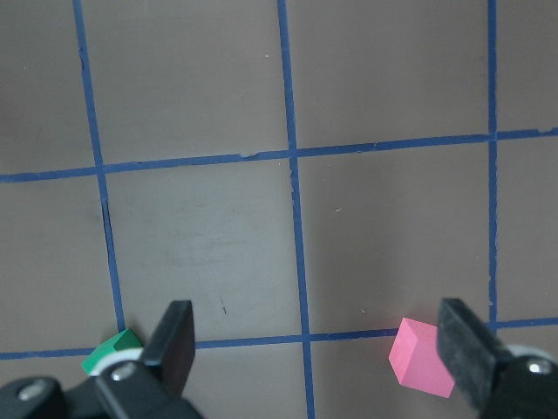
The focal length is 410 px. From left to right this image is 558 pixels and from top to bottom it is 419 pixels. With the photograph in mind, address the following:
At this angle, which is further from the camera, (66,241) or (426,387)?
(66,241)

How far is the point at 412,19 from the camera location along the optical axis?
46.9 cm

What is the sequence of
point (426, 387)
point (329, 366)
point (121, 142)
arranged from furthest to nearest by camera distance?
point (329, 366) → point (121, 142) → point (426, 387)

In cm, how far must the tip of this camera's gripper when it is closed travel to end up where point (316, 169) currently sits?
34.9

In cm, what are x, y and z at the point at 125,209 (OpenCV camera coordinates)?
(-20.1, 0.2, 50.9)

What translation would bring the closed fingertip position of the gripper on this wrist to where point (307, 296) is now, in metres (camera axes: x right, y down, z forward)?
(0.016, 0.073, 0.360)

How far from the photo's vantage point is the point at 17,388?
0.093m

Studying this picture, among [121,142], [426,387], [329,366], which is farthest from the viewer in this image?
[329,366]

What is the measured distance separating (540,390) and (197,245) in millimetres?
456

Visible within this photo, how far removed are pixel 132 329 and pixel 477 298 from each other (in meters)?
0.444

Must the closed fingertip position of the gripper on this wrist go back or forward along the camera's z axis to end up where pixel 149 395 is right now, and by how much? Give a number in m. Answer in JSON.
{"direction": "back", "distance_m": 0.072}

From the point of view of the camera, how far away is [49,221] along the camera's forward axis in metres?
0.513

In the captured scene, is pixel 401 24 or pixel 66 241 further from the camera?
pixel 66 241

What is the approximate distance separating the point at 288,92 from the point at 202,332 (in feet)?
1.052

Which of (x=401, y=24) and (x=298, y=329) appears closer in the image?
(x=401, y=24)

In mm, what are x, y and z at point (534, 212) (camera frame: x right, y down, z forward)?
(303, 5, 497)

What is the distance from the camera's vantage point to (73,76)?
1.598ft

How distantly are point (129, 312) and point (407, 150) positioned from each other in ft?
1.334

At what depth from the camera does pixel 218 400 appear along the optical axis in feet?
1.782

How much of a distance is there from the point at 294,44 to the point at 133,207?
27.7 centimetres

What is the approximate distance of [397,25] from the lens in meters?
0.470

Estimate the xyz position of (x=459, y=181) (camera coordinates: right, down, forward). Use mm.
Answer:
(211, -33, 494)

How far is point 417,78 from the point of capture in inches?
18.83

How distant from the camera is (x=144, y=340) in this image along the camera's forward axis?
533 mm

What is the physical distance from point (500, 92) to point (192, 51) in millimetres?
366

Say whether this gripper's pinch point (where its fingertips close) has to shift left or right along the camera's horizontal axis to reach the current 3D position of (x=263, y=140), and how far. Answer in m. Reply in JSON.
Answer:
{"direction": "left", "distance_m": 0.038}

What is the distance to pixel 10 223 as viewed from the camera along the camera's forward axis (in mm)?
515
